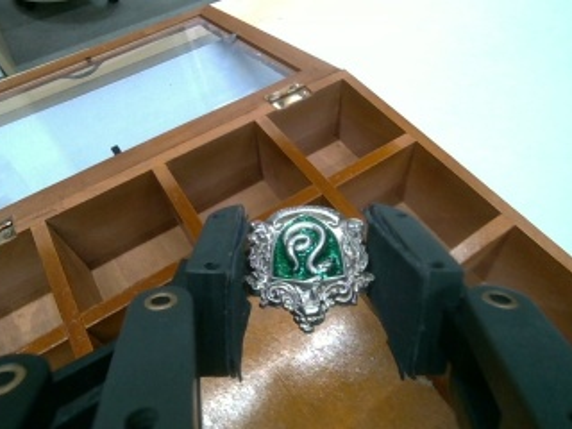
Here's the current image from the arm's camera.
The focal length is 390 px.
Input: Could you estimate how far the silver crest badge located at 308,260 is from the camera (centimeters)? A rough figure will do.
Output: 9 cm
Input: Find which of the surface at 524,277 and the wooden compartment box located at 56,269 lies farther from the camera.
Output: the surface at 524,277
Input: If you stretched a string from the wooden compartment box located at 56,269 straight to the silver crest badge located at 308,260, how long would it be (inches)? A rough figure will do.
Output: 5 in
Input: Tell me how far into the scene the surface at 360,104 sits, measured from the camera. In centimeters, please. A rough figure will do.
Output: 24 cm
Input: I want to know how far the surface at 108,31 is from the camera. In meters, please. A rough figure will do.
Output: 1.36 m
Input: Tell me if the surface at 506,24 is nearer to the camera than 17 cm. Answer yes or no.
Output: no
